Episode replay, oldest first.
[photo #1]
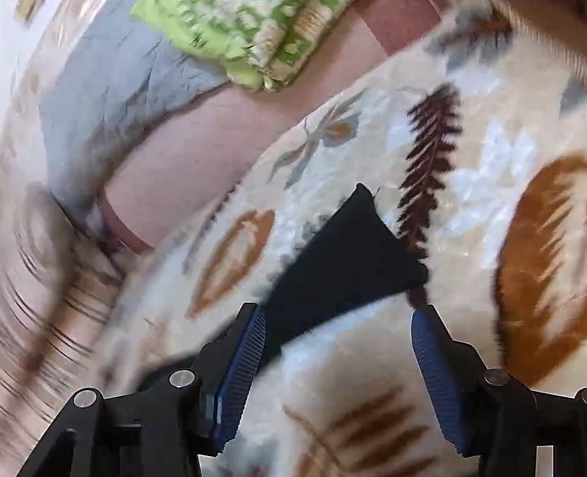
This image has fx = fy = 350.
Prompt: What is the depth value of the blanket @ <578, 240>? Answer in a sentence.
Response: The estimated depth of the blanket @ <578, 240> from the camera is 14.9 cm.

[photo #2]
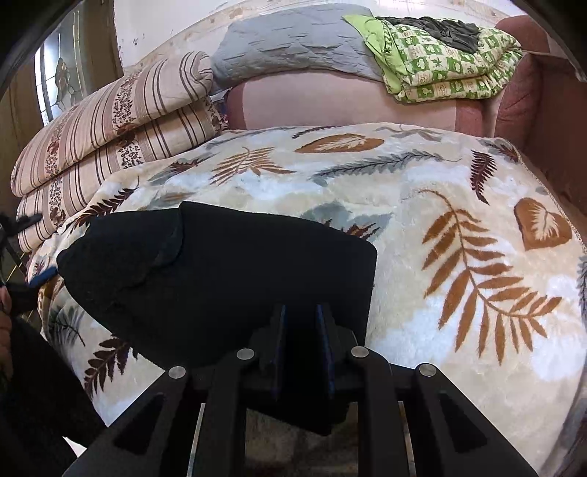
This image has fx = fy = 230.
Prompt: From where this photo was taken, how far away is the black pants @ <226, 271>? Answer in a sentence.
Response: Measured from the camera, the black pants @ <226, 271> are 13.9 cm away.

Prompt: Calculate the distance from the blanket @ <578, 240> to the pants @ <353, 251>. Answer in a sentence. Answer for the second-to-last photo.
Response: The 3D distance between the blanket @ <578, 240> and the pants @ <353, 251> comes to 16.9 cm.

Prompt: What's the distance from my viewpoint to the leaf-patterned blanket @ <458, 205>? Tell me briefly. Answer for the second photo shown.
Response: The scene depth at the leaf-patterned blanket @ <458, 205> is 17.1 cm.

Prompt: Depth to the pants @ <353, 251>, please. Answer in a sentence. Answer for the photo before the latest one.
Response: Relative to the camera, the pants @ <353, 251> sit at a depth of 27.4 cm.

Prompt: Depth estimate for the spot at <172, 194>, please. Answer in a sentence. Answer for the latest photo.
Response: From where the picture was taken, the spot at <172, 194> is about 29.2 cm away.

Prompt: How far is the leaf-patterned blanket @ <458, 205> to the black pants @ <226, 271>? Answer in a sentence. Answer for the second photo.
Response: The Euclidean distance from the leaf-patterned blanket @ <458, 205> to the black pants @ <226, 271> measures 20.6 cm.

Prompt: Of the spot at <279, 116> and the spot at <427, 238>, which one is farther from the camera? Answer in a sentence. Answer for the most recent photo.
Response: Of the pair the spot at <427, 238> and the spot at <279, 116>, the one farther out is the spot at <279, 116>.

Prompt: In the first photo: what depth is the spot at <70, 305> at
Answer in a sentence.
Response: In camera coordinates, the spot at <70, 305> has a depth of 58.2 cm.

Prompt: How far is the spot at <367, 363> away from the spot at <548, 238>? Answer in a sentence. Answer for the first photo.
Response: The spot at <367, 363> and the spot at <548, 238> sit about 13.7 cm from each other.

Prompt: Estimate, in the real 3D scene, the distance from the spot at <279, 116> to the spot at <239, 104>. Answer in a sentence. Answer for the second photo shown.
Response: The Euclidean distance from the spot at <279, 116> to the spot at <239, 104> measures 15.3 cm.

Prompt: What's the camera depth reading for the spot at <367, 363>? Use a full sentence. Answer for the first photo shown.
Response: The camera's distance to the spot at <367, 363> comes out to 21.0 cm.

